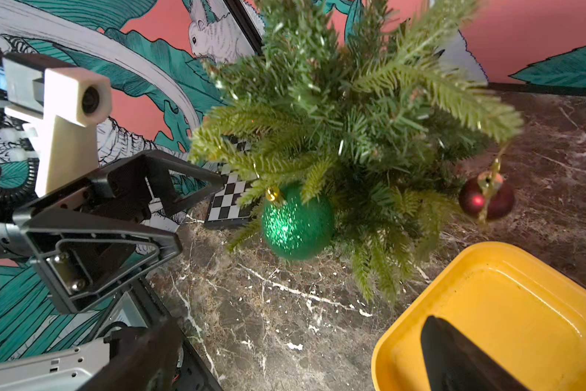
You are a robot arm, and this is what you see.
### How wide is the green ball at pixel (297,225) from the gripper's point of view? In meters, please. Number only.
0.053

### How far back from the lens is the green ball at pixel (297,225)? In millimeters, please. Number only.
171

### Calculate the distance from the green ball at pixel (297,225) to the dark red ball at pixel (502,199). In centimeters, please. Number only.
12.0

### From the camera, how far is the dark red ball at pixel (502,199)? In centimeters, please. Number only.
13.8

